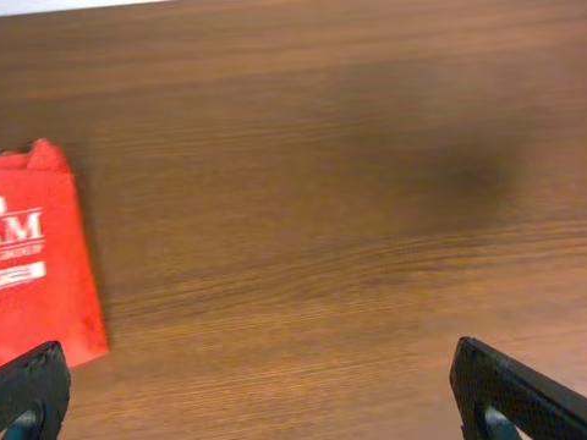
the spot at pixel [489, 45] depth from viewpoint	53 cm
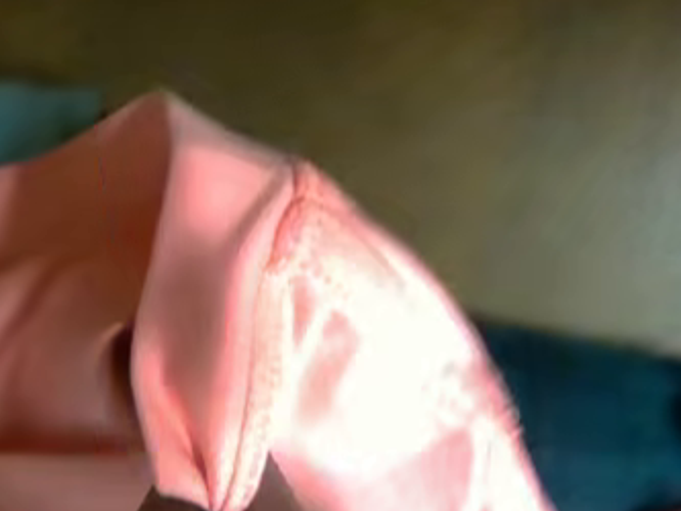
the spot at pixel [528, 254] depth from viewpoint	13 cm
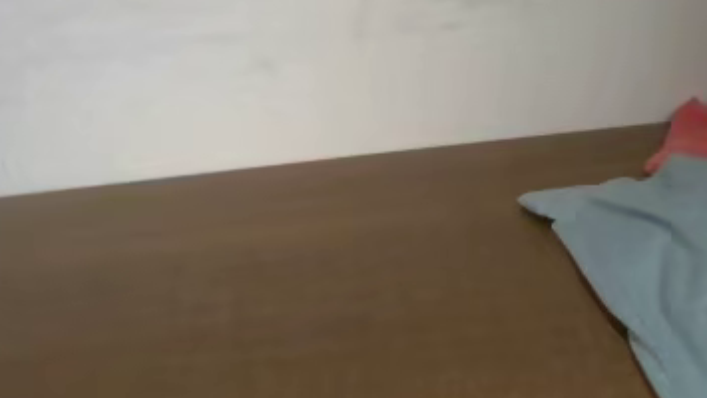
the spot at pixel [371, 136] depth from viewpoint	63 cm
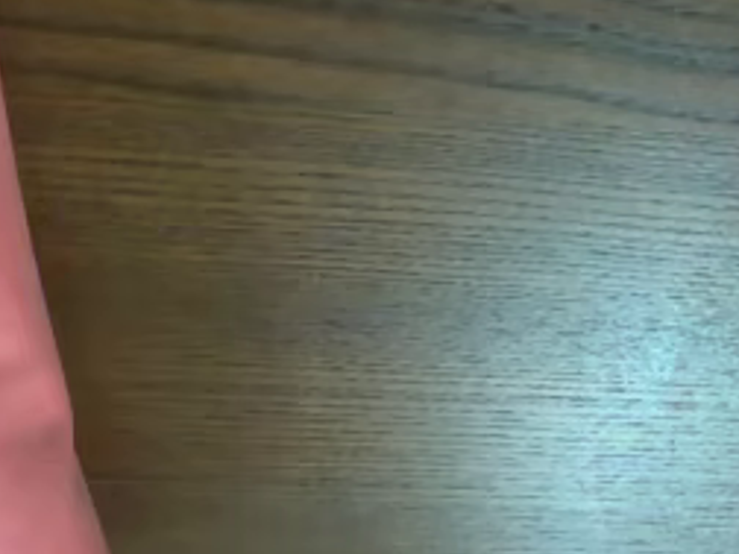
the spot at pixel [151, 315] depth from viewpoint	20 cm
